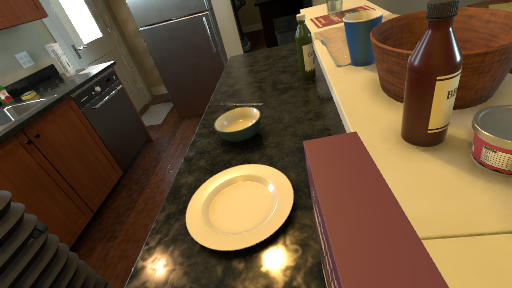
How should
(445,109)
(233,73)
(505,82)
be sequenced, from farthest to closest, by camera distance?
(233,73) → (505,82) → (445,109)

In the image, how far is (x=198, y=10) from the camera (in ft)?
8.10

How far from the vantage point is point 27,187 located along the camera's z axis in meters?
1.55

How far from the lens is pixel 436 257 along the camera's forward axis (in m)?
0.27

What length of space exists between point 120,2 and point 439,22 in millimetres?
4086

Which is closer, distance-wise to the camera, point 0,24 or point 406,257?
point 406,257

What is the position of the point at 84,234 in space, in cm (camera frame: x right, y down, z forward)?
(-129.1, 68.1, 197.6)

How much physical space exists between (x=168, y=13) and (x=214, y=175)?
235.9cm

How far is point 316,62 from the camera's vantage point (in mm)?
1234

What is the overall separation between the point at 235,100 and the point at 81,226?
62.09 inches

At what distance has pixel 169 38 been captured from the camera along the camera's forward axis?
2635 millimetres

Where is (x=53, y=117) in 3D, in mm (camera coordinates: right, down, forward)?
(-1365, -179, 1770)

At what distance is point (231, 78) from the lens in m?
1.32

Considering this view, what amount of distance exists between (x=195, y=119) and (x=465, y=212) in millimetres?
3024

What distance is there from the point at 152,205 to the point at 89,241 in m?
0.48

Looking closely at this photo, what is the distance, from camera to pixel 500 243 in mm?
267

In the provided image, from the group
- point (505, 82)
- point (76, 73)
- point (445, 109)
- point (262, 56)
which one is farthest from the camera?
point (76, 73)

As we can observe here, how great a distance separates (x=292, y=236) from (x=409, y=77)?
34.1 cm

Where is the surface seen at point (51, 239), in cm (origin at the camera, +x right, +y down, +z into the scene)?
(-67.7, 31.6, 86.9)

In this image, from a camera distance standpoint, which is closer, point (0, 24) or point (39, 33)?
point (0, 24)

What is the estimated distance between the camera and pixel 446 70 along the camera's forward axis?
32.8 centimetres

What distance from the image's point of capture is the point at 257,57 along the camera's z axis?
59.36 inches

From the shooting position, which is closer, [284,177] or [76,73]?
[284,177]
